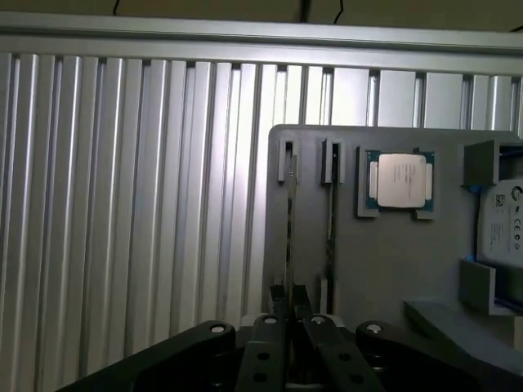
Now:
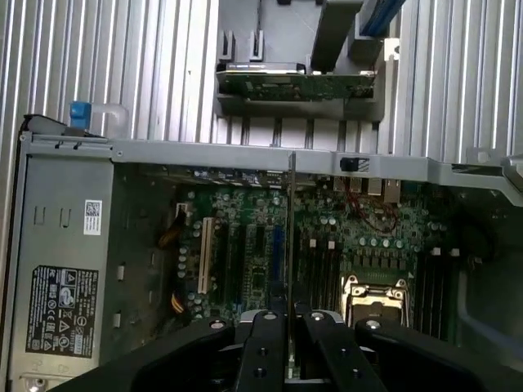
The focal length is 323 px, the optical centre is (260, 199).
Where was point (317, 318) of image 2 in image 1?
on the gripper
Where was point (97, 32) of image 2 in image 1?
[88, 249]
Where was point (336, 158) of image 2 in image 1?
out of view
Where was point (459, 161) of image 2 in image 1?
out of view
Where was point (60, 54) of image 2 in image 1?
[37, 281]
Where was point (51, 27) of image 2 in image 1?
[22, 240]
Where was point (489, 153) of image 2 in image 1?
out of view
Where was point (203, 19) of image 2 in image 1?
[244, 233]
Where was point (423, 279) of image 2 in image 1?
out of view
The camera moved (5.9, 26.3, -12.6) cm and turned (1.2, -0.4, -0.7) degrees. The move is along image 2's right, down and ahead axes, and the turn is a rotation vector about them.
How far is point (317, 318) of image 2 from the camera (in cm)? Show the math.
Match in image 1: it moves with the camera, so can't triangulate
Depth by eye ≈ 11.1 cm
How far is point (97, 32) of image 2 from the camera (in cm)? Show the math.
Match in image 1: (88, 249)
Lens distortion: small
Without the rotation = (88, 249) rotated by (-1.2, 0.4, 0.7) degrees = (90, 254)
Disparity in y = 254 − 32 = 222 px
Pixels from centre = 254 − 199 = 55 px
Depth = (focal length × move down − pixels from centre × move ahead) ÷ disparity = (323 × 26.3 − 55 × (-12.6)) ÷ 222 = (8494.9 − (-693)) ÷ 222 = 9187.9 ÷ 222 = 41.4 cm
